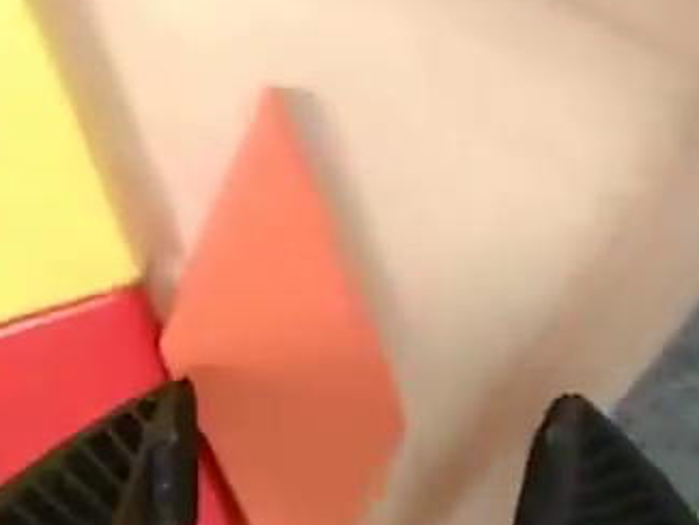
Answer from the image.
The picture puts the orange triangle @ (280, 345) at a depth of 14.1 centimeters.
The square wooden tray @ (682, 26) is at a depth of 12.9 centimeters.
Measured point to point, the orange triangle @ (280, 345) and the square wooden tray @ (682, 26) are 6.7 centimeters apart.
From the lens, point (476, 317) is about 14.7 centimeters away.
